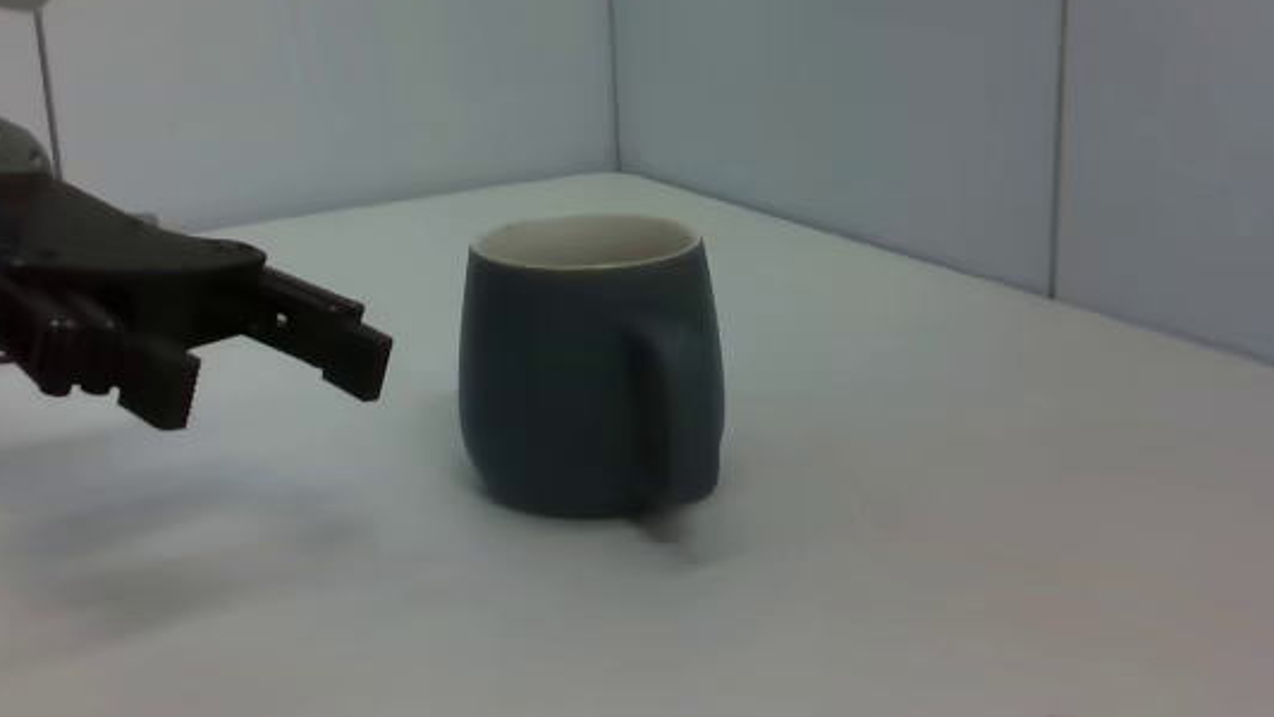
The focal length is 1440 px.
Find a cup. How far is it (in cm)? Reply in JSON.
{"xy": [589, 366], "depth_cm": 46.1}
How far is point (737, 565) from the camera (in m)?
0.444
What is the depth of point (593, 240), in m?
0.523
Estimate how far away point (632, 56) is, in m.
0.957
